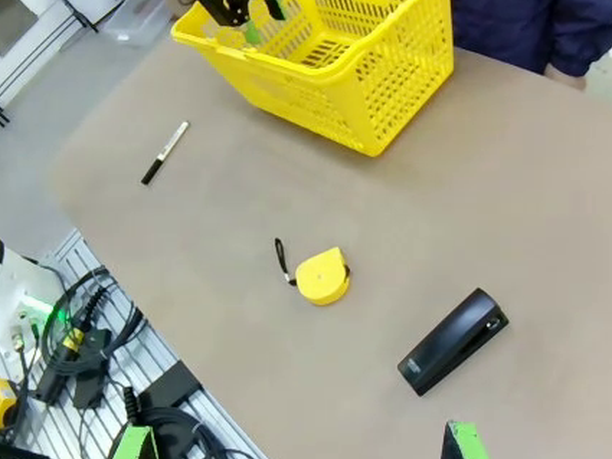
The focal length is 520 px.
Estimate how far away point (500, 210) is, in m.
0.561
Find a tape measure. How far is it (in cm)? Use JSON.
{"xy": [323, 275], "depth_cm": 59.4}
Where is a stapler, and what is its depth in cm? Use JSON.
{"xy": [475, 318], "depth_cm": 46.7}
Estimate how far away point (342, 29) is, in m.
0.802
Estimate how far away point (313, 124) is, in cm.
69.3
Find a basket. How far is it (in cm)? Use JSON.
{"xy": [357, 55], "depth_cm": 50.3}
